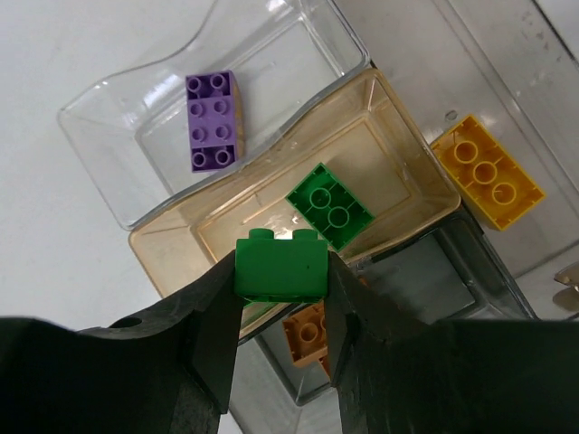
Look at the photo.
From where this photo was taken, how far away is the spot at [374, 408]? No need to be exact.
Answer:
6 centimeters
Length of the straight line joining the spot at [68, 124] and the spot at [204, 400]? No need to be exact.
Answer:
26 centimeters
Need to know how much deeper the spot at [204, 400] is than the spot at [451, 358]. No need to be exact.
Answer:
5 centimeters
